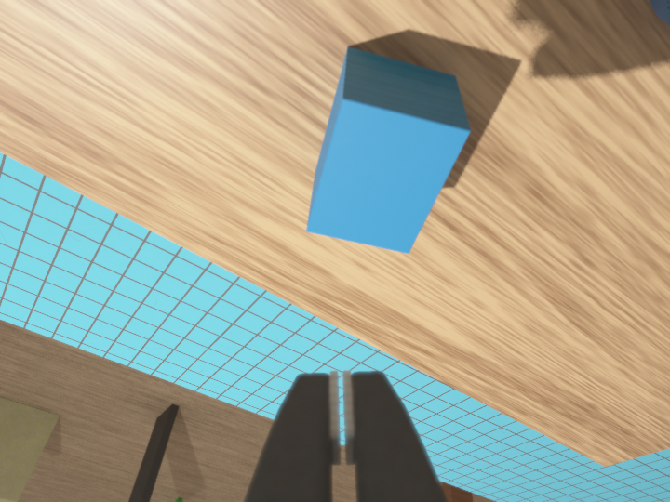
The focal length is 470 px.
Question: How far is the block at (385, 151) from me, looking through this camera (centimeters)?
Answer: 16.7

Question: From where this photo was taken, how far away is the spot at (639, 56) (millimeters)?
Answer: 181

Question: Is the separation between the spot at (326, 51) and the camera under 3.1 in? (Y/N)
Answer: N.

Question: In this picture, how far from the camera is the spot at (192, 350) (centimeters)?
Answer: 34.4

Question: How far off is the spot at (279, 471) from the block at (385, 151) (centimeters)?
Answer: 11.5

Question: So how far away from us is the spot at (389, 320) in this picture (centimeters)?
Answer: 30.5

